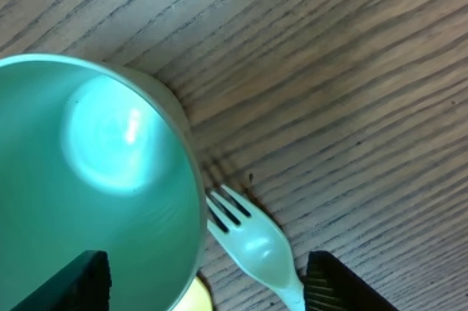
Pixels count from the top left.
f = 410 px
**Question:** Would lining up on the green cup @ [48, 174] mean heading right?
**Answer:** No

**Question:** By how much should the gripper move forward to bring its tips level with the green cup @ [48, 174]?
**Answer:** 6.5 cm along the approach axis.

